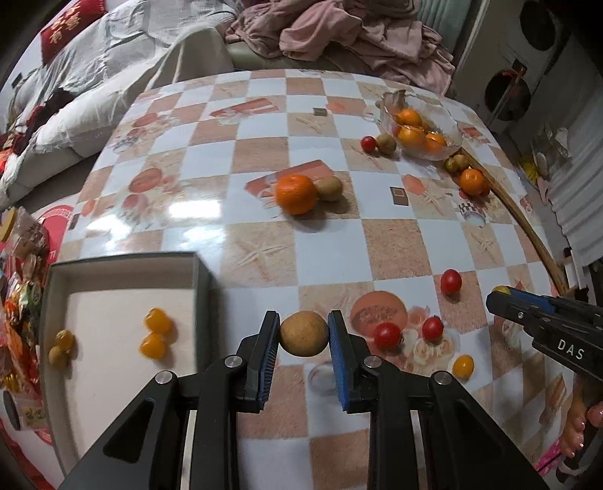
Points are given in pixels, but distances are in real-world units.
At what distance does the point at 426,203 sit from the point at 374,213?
75 millimetres

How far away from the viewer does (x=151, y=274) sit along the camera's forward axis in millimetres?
180

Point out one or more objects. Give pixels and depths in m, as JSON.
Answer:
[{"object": "box", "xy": [202, 279], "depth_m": 0.168}, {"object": "round brown fruit", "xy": [303, 334], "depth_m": 0.103}, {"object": "table", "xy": [264, 124], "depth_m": 0.276}]

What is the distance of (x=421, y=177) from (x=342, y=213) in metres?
0.130

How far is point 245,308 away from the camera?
0.598ft

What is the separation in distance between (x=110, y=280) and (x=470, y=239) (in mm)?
399

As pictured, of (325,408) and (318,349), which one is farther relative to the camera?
(325,408)

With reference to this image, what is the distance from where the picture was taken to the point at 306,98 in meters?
0.311

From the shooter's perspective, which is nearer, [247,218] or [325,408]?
[325,408]

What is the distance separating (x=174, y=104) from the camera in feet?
0.988

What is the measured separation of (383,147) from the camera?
254 millimetres

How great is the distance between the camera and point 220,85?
0.322 meters

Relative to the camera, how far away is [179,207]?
21.6cm

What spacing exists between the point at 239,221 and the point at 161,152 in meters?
0.176

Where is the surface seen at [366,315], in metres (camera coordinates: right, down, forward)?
(0.052, 0.048, 0.186)

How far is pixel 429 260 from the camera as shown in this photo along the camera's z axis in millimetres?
210

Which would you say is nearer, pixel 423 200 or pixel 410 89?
pixel 423 200

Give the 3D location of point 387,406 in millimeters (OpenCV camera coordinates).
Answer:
(23, 42, 52)
